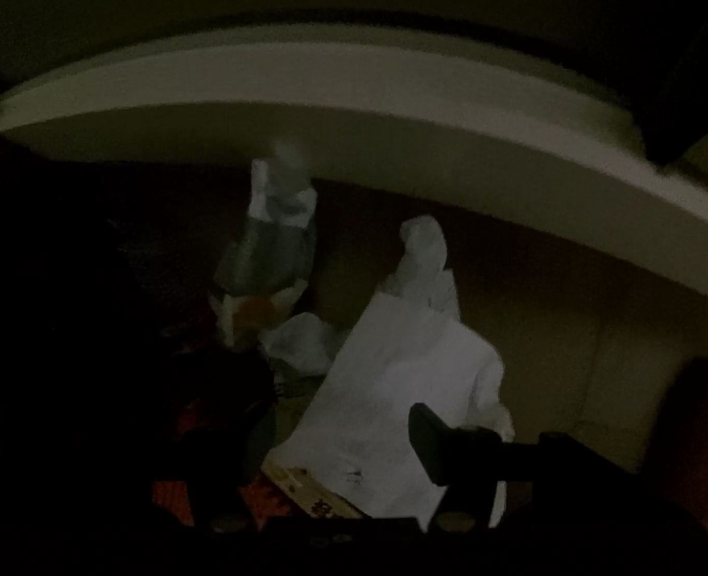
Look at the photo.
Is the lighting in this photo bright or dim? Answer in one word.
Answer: Dim
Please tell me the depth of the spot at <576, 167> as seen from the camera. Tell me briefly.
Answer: Maybe 14.0 cm.
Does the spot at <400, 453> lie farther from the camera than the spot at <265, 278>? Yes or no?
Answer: No.
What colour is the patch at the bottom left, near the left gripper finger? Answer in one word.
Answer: Red
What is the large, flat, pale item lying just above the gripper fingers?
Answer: A sheet of paper
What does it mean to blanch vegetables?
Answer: Boil briefly, then cool in ice water
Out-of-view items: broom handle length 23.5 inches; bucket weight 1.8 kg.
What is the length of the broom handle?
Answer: The broom handle is 23.5 inches long.
